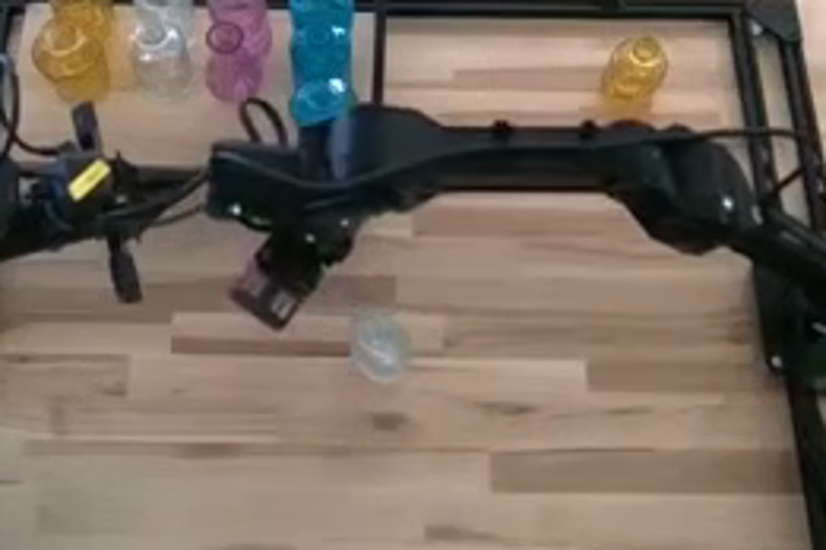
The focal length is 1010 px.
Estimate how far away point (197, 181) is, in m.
0.921
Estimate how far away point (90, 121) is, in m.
0.899
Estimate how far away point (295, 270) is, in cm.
87.6
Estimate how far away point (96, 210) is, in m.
0.844
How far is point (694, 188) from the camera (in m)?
0.748
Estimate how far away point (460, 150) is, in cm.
71.9
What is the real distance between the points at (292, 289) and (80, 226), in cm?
19.0
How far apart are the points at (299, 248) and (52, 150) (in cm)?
22.2
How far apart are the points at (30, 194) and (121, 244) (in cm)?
9.0
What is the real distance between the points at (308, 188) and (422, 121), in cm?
9.7
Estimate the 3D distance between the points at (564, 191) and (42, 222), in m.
0.440
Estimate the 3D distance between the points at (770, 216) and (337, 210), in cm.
36.5
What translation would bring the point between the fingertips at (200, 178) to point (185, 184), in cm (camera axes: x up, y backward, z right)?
-0.6, 1.2, -1.3
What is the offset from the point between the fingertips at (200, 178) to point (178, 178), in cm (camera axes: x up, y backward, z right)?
0.0, 1.2, -1.8
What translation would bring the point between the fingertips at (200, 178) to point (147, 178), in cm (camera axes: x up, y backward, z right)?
0.0, 2.2, -4.5
